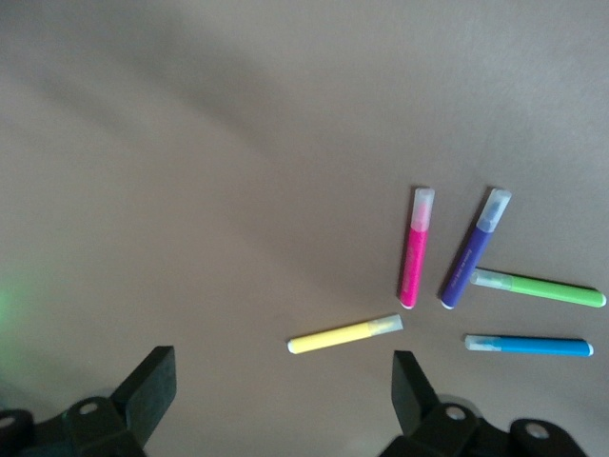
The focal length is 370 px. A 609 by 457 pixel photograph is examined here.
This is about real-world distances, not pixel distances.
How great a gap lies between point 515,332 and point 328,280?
213 millimetres

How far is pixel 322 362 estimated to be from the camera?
44.5 centimetres

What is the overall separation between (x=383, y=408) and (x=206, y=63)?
46.2 centimetres

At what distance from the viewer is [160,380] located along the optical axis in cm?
13.6

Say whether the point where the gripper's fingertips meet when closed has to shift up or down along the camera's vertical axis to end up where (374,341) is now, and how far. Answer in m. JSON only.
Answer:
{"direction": "down", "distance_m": 0.061}

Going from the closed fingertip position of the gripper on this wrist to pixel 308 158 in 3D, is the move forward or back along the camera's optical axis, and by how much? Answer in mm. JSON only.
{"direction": "forward", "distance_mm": 132}

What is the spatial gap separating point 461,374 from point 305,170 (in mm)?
321

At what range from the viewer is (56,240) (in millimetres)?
364

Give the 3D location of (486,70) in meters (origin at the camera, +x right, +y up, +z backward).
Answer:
(0.123, 0.111, -0.250)

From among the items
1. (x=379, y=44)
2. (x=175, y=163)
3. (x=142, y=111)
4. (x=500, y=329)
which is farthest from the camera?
(x=500, y=329)

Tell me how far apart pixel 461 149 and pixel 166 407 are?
10.21 inches

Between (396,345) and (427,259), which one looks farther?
(396,345)

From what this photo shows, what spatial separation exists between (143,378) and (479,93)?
267mm

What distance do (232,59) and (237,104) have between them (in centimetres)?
3.1

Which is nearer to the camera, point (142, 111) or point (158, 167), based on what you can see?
point (142, 111)

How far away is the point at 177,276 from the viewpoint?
0.380m

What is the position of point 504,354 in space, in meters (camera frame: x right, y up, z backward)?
(0.224, -0.138, -0.415)

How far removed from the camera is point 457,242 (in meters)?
0.332

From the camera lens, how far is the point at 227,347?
44.1cm

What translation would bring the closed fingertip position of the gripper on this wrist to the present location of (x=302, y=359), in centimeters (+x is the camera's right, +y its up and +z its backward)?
(0.4, -9.1, -28.0)

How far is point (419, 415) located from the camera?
114mm

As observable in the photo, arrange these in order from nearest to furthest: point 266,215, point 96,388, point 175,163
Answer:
point 175,163 → point 266,215 → point 96,388

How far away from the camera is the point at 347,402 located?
491 mm

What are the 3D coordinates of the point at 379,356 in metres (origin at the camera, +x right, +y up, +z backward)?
(0.085, -0.145, -0.432)

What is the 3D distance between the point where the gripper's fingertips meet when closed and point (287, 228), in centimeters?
18.4

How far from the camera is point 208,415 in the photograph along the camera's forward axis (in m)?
0.535

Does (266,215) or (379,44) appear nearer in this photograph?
(379,44)
